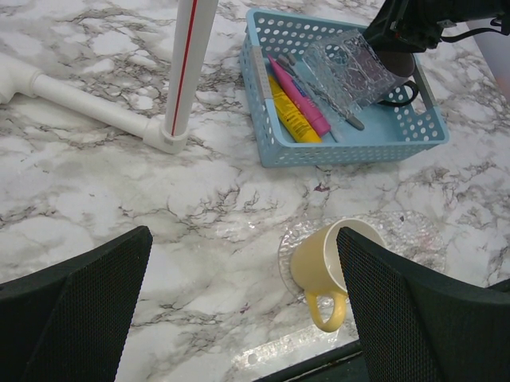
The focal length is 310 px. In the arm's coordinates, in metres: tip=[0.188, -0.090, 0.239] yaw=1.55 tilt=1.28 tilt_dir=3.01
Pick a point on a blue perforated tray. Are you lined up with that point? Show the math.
Blue perforated tray: pixel (351, 151)
Spot straight below the gripper: (183, 284)
Gap right in the picture ≈ 0.204 m
Gap up in the picture ≈ 0.177 m
Picture right, in the arm's axes = (cos(yaw), sin(yaw)) = (cos(1.55), sin(1.55)) = (0.021, 1.000)
Picture up, in the arm's axes = (-sin(yaw), cos(yaw)) = (-1.000, 0.021)
Move = gap right * picture right + gap up * picture up = 0.204 * (0.021, 1.000) + 0.177 * (-1.000, 0.021) = (-0.173, 0.208) m
Goal = tip + move = (0.188, -0.090) + (-0.173, 0.208) = (0.015, 0.118) m
Distance to move = sqrt((-0.173)^2 + 0.208^2) = 0.271 m
Lined up (within 0.02 m)? 0.271 >= 0.02, so no
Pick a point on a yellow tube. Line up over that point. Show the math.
Yellow tube: pixel (288, 118)
Spot straight below the gripper: (183, 284)
Gap right in the picture ≈ 0.127 m
Gap up in the picture ≈ 0.234 m
Picture right, in the arm's axes = (cos(yaw), sin(yaw)) = (cos(1.55), sin(1.55)) = (0.021, 1.000)
Picture up, in the arm's axes = (-sin(yaw), cos(yaw)) = (-1.000, 0.021)
Move = gap right * picture right + gap up * picture up = 0.127 * (0.021, 1.000) + 0.234 * (-1.000, 0.021) = (-0.231, 0.132) m
Goal = tip + move = (0.188, -0.090) + (-0.231, 0.132) = (-0.043, 0.042) m
Distance to move = sqrt((-0.231)^2 + 0.132^2) = 0.266 m
Lined up before moving (within 0.02 m)? 0.266 >= 0.02, so no
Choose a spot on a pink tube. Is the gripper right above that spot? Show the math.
Pink tube: pixel (303, 103)
Spot straight below the gripper: (183, 284)
Gap right in the picture ≈ 0.149 m
Gap up in the picture ≈ 0.260 m
Picture right, in the arm's axes = (cos(yaw), sin(yaw)) = (cos(1.55), sin(1.55)) = (0.021, 1.000)
Picture up, in the arm's axes = (-sin(yaw), cos(yaw)) = (-1.000, 0.021)
Move = gap right * picture right + gap up * picture up = 0.149 * (0.021, 1.000) + 0.260 * (-1.000, 0.021) = (-0.257, 0.154) m
Goal = tip + move = (0.188, -0.090) + (-0.257, 0.154) = (-0.069, 0.064) m
Distance to move = sqrt((-0.257)^2 + 0.154^2) = 0.300 m
Lined up (within 0.02 m)? 0.300 >= 0.02, so no
